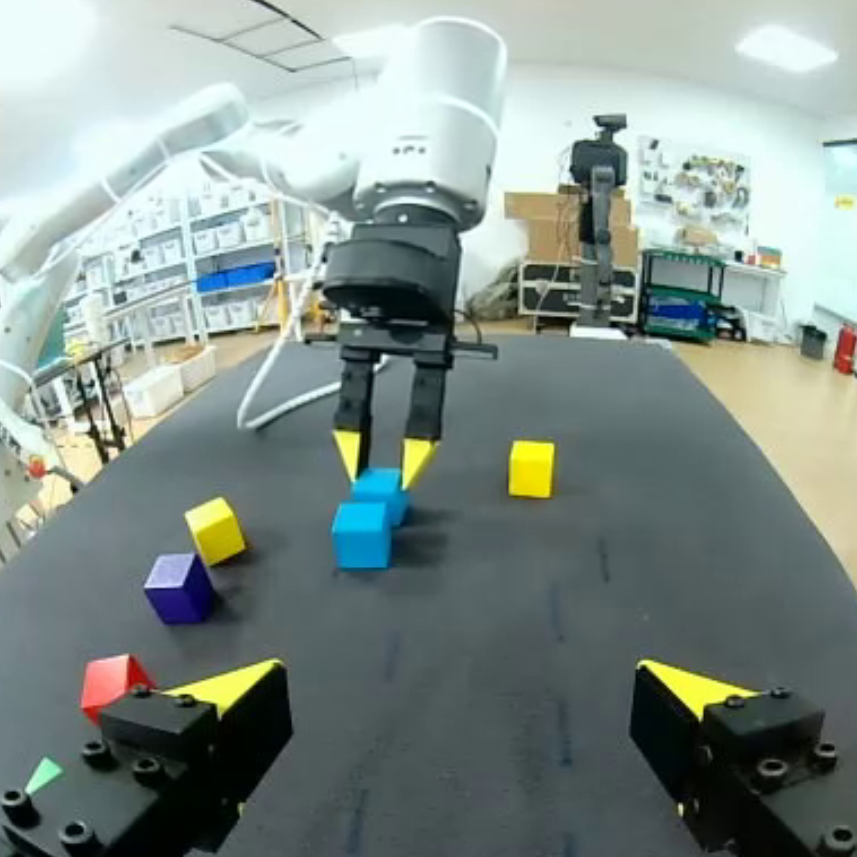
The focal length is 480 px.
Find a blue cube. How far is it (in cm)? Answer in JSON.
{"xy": [360, 527], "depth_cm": 27.1}
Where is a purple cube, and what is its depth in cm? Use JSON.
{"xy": [179, 586], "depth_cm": 22.4}
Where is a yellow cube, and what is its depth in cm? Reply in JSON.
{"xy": [215, 527], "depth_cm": 27.7}
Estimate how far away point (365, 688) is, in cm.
21.1
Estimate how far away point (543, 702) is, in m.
0.204
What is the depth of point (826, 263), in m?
3.417
